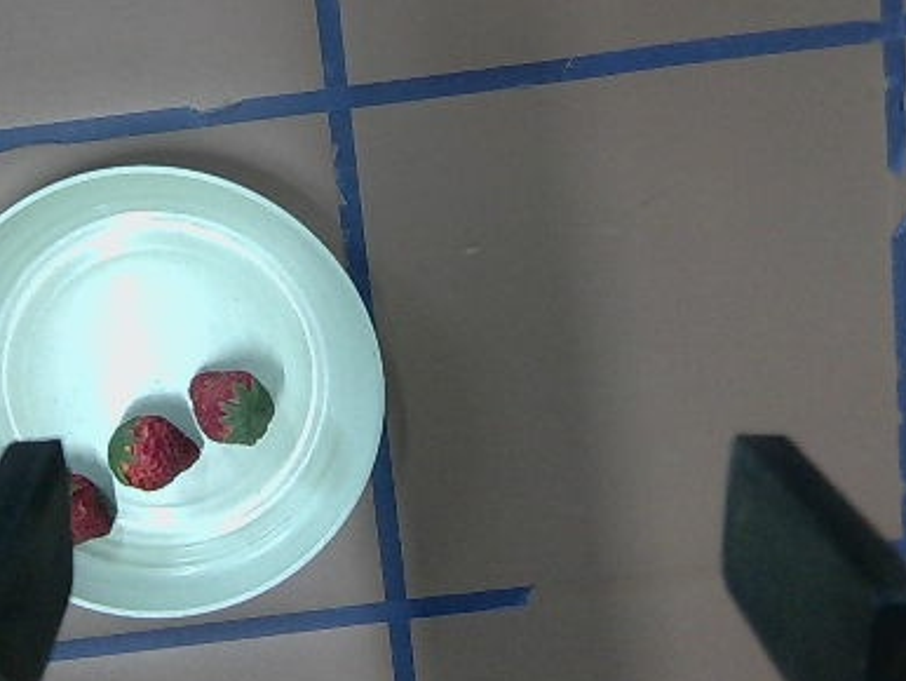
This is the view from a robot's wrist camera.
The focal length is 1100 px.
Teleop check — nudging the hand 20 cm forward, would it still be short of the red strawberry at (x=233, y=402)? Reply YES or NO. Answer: YES.
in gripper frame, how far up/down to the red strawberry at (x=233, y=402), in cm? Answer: 10.6 down
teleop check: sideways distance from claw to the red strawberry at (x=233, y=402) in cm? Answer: 5.3 left
